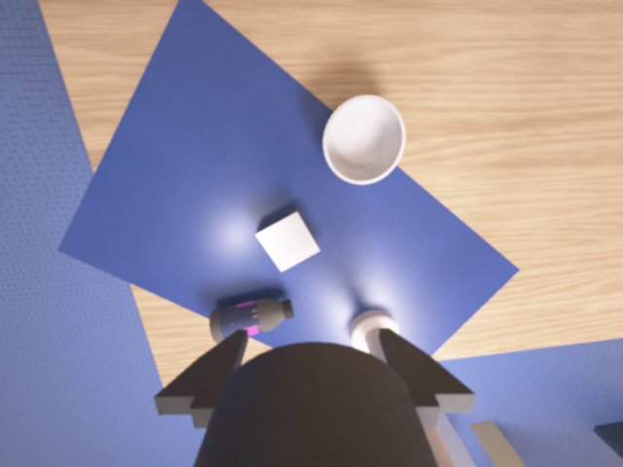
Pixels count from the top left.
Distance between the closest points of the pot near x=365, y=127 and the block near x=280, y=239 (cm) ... 7
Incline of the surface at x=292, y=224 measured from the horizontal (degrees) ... 0
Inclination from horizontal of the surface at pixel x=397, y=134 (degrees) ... 80
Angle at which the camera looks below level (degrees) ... 68
